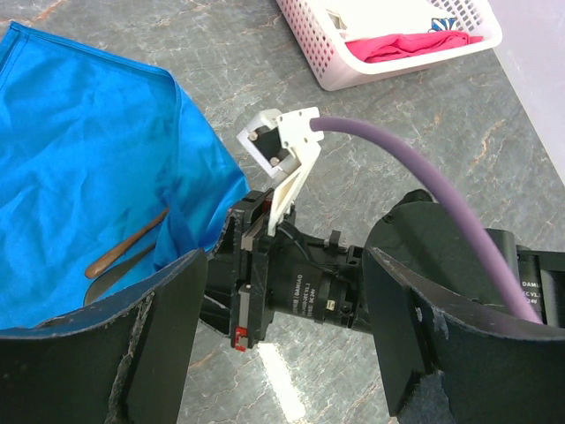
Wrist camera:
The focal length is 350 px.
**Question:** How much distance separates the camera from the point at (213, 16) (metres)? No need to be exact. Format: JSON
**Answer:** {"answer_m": 0.47}

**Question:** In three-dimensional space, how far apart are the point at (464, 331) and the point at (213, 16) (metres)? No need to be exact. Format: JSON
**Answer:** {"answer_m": 0.52}

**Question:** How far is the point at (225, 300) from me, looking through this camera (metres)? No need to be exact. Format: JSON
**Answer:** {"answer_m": 0.25}

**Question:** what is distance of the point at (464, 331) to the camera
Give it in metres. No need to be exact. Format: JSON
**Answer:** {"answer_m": 0.06}

